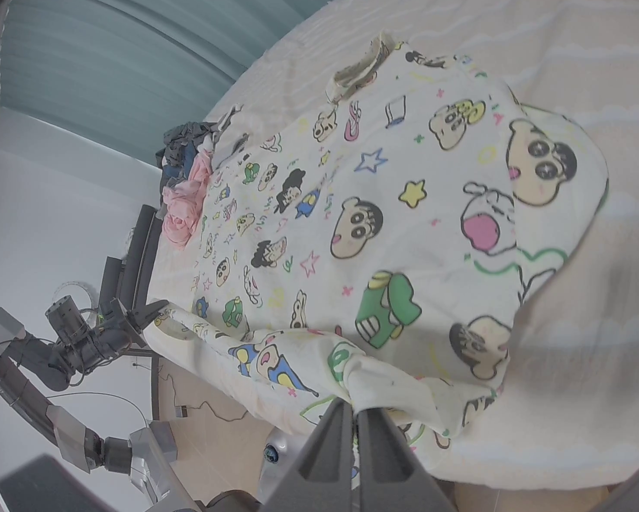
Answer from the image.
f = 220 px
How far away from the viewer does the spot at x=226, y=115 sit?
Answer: 74 cm
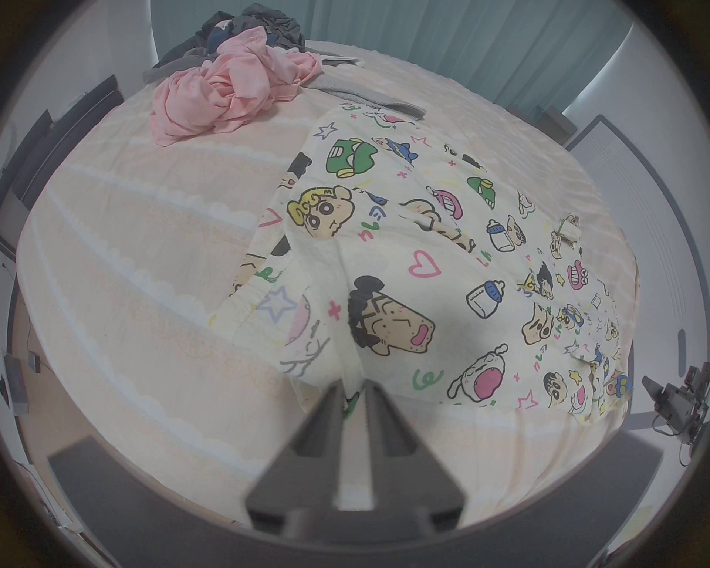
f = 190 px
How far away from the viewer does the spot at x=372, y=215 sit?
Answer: 12 cm
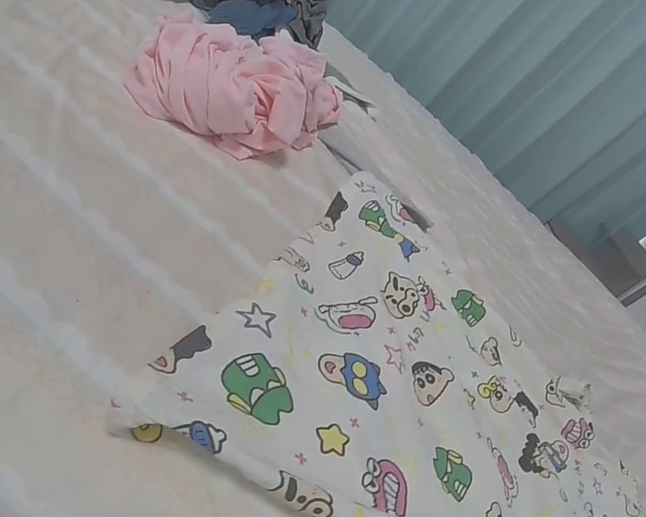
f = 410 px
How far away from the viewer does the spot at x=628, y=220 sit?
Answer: 163 cm
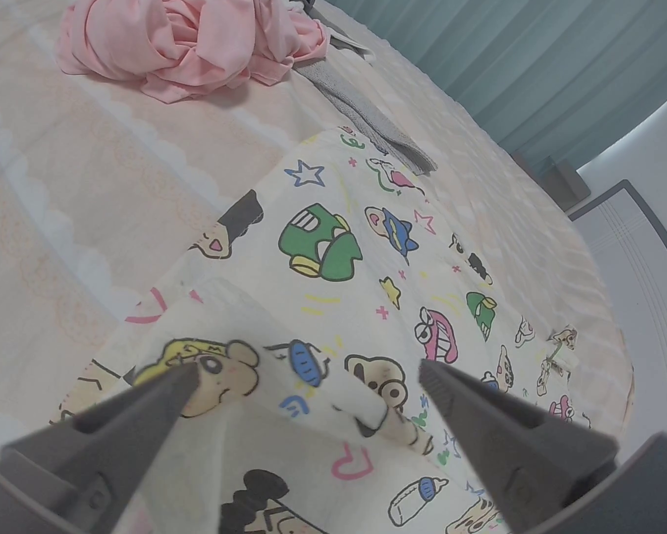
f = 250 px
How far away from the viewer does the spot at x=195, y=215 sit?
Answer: 12 cm
